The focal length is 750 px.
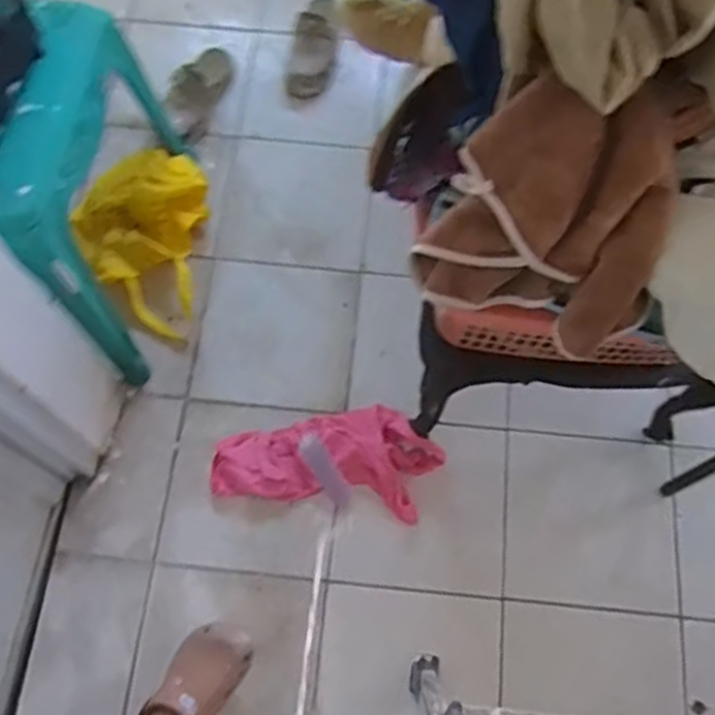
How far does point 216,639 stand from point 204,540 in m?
0.220

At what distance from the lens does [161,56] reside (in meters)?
1.954

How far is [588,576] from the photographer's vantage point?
4.426 feet

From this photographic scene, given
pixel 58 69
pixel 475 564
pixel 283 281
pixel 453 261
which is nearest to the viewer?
pixel 453 261

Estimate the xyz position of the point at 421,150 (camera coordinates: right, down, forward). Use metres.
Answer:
(0.071, -0.232, 0.835)

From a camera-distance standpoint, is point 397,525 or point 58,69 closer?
point 58,69

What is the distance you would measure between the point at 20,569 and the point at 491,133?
1.210 meters

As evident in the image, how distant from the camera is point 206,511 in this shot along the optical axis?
137.5cm

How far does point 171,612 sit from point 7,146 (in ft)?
2.697

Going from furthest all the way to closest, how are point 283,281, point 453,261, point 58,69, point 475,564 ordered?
point 283,281
point 475,564
point 58,69
point 453,261

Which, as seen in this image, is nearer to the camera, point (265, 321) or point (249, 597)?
point (249, 597)

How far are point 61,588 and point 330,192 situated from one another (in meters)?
0.964

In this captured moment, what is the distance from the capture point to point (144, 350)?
5.036 ft

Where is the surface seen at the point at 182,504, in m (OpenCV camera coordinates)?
(-0.323, 0.271, 1.374)

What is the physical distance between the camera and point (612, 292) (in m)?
0.661

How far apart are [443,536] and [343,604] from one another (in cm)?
21.9

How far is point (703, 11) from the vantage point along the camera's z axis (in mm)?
499

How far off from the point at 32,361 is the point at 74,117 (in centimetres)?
39.8

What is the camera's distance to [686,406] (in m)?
1.308

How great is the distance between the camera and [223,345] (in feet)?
5.332

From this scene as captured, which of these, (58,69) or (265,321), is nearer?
(58,69)

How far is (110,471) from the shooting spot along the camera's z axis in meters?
1.409

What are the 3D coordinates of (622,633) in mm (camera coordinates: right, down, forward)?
(458, 477, 1288)
